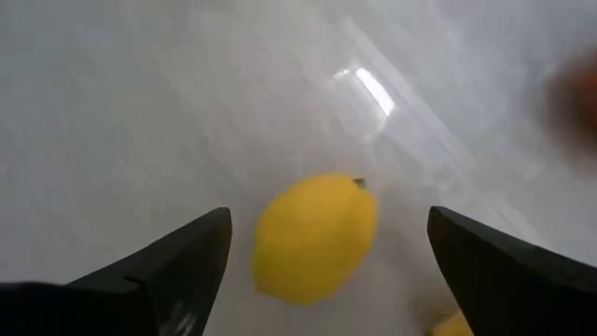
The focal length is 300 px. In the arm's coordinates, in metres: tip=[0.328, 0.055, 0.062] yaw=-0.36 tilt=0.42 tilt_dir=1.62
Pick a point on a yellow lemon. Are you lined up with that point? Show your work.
Yellow lemon: pixel (315, 236)
Where the gripper would land: (336, 210)
Offset right in the picture ≈ -0.009 m
Offset up in the picture ≈ -0.012 m
Picture right, in the arm's axes = (cos(yaw), sin(yaw)) = (cos(-0.36), sin(-0.36)) = (0.936, -0.352)
Picture up, in the arm's axes = (-sin(yaw), cos(yaw)) = (0.352, 0.936)
Move = offset right × picture right + offset up × picture up = -0.009 × (0.936, -0.352) + (-0.012) × (0.352, 0.936) = (-0.013, -0.008) m
New position = tip + move = (0.328, 0.055) + (-0.013, -0.008) = (0.315, 0.047) m
Length of the move = √((-0.013)² + (-0.008)²) = 0.015 m
Lined up (within 0.02 m)? 0.015 < 0.02, so yes
